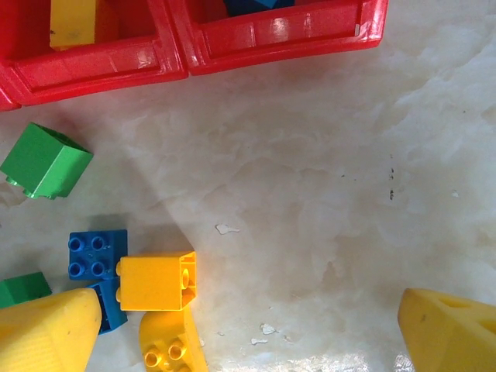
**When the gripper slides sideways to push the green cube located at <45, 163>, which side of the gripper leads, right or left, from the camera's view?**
left

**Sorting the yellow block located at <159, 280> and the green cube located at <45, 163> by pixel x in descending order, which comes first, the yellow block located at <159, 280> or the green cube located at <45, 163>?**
the yellow block

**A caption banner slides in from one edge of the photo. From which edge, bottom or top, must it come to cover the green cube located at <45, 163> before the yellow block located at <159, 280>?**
top

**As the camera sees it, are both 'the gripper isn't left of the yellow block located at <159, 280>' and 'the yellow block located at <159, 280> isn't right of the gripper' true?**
yes

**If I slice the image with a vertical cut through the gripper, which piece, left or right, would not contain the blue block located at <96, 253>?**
right

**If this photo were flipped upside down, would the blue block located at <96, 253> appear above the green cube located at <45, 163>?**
yes

